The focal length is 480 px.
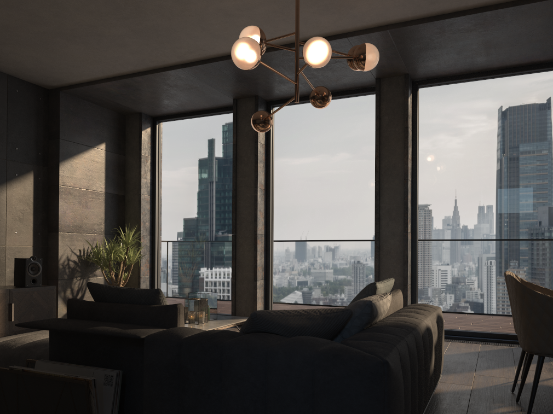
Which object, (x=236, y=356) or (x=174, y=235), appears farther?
(x=174, y=235)

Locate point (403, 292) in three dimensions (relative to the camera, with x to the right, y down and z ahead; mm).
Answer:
(1444, 974, 5422)

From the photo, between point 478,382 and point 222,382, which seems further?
point 478,382

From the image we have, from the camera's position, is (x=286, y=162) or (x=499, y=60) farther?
(x=286, y=162)

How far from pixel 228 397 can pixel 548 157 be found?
4.71m

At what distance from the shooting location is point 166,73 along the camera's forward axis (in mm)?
5697

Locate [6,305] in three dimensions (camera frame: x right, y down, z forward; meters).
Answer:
(-2.88, 1.05, 5.07)

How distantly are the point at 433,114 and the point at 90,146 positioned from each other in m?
4.50

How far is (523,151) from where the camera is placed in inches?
210

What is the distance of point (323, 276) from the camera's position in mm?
6148

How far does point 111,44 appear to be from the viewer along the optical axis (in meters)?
5.04

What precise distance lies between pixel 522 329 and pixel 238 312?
4.11 m

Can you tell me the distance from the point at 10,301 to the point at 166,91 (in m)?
3.11

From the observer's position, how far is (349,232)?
19.9 ft

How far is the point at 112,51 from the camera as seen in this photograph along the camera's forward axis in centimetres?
521

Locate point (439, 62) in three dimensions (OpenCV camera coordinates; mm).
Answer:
(1735, -1537, 5313)

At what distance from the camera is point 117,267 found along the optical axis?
7.05m

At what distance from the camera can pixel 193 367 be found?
202 cm

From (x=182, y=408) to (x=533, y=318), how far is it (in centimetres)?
199

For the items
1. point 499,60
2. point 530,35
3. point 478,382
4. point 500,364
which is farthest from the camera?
point 499,60

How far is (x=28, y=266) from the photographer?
213 inches

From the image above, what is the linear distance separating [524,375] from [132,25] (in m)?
4.33

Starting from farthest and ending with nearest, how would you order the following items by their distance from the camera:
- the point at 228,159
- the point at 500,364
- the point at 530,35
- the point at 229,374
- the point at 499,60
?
the point at 228,159
the point at 499,60
the point at 530,35
the point at 500,364
the point at 229,374
